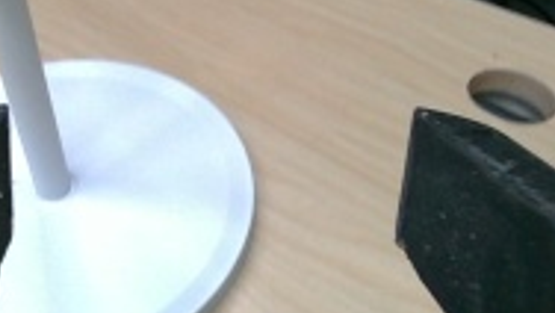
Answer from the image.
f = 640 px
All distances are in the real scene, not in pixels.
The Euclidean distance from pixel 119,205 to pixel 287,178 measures 3.7 inches.
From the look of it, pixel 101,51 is 16.7 inches from the camera.
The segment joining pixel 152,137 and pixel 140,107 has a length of 1.0 inches.
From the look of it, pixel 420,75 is 17.0 inches from the camera.
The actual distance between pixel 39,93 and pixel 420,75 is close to 10.0 inches.
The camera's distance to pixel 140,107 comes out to 14.8 inches.
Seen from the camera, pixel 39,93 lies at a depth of 10.5 inches.
